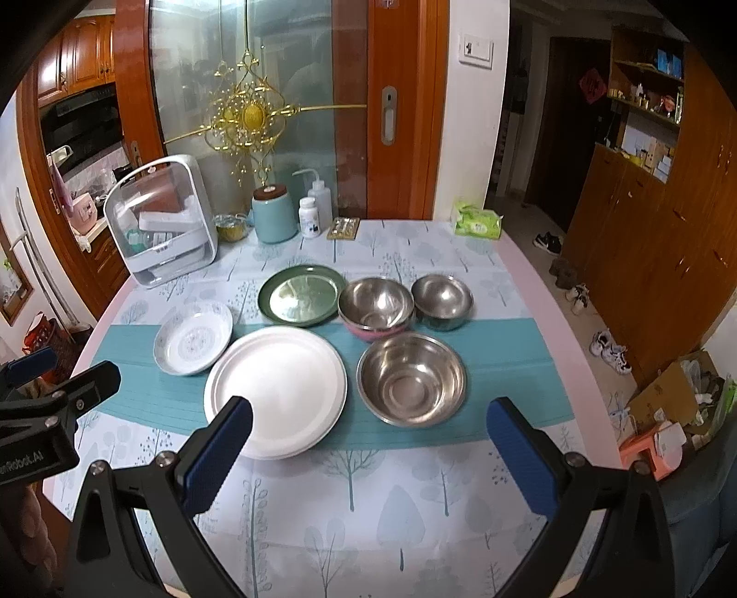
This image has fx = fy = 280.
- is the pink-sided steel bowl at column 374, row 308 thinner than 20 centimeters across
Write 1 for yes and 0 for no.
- 1
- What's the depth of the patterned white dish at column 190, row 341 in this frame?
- ~45.4 centimeters
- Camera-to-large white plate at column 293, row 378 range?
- ~41.8 centimeters
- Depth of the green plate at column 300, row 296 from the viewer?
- ~54.1 centimeters
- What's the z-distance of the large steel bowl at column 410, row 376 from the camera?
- ~41.7 centimeters
